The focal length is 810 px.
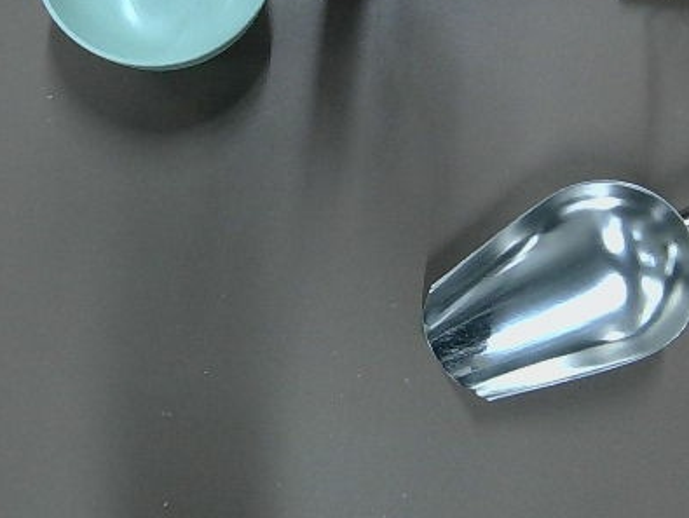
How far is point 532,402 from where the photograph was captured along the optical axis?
18.40 inches

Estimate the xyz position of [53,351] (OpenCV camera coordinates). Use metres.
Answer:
(-0.168, 0.053, 0.462)

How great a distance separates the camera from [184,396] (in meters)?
0.462

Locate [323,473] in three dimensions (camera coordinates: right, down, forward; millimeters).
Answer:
(-12, 120, 461)

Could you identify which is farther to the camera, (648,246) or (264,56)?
(264,56)

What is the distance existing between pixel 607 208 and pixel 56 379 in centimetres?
32.3

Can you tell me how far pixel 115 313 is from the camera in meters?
0.464

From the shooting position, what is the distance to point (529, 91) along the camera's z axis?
1.580ft

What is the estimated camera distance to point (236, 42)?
479 mm

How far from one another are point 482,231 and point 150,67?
21.0 cm

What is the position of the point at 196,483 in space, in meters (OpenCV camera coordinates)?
(-0.084, 0.126, 0.458)

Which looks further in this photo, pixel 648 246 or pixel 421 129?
pixel 421 129

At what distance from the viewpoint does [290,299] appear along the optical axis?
46.8 centimetres

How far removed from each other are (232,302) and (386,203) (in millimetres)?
107

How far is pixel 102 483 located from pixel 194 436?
0.190 feet

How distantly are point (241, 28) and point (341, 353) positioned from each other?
0.190 metres

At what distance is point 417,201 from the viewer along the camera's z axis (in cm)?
47.5

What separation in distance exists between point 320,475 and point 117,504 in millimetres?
115

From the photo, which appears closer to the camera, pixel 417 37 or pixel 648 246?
pixel 648 246

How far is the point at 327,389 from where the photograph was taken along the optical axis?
1.524 ft

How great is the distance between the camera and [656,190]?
0.479 metres
